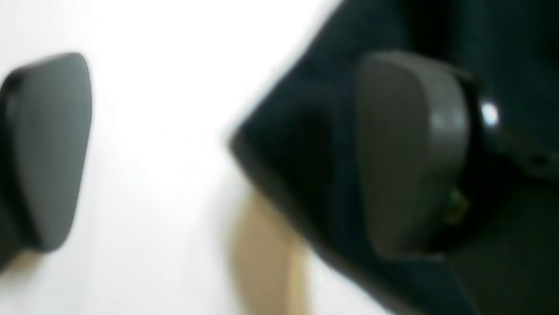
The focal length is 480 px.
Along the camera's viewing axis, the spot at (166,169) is 13.5 cm out.
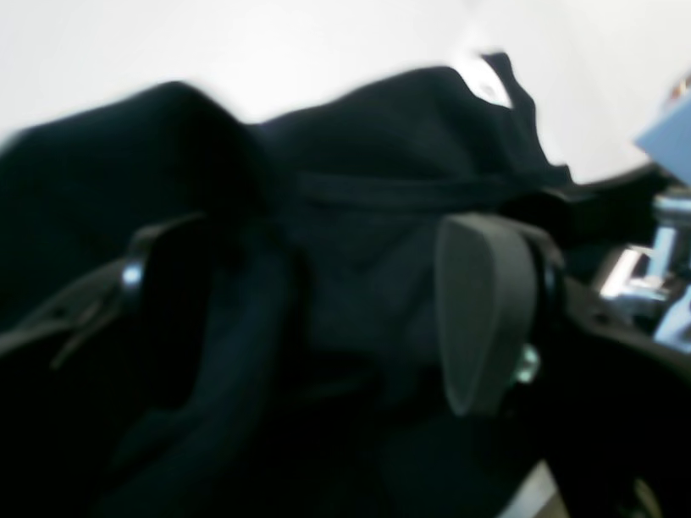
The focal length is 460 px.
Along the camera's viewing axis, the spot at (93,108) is 17.8 cm out.
